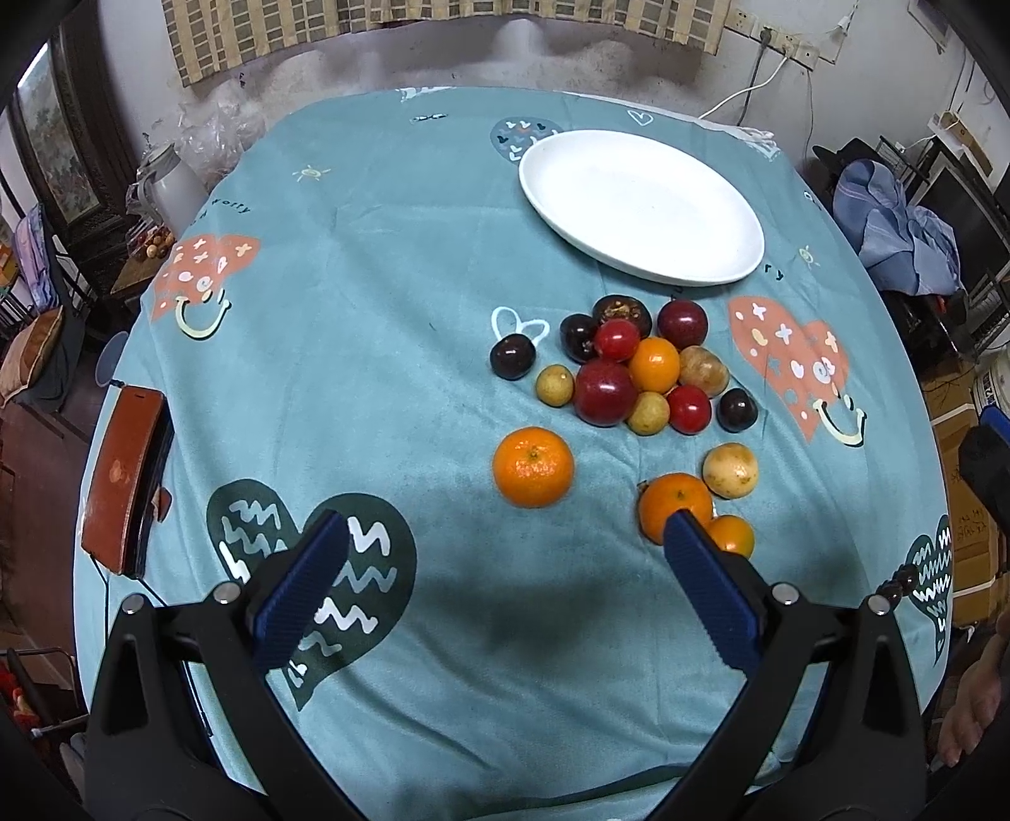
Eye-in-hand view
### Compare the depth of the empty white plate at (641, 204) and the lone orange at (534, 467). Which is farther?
the empty white plate

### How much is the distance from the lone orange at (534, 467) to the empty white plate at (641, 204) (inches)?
approximately 12.0 inches

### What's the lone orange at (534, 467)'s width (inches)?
approximately 1.8 inches

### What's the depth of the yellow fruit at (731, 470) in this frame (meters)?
approximately 0.208 meters

